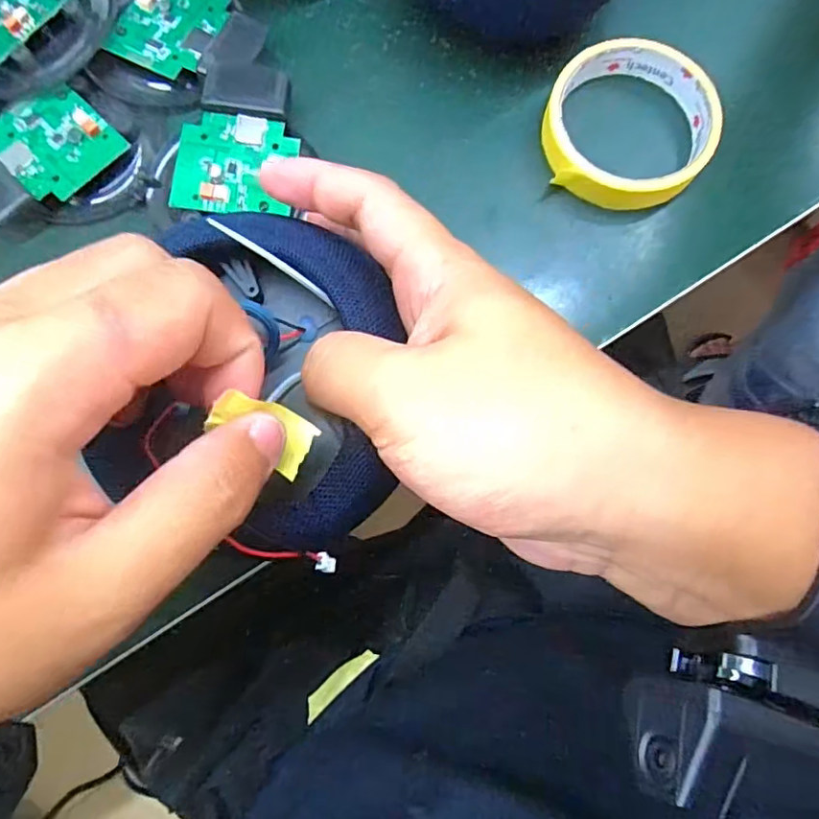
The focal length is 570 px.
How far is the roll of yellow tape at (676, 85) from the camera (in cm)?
29.9
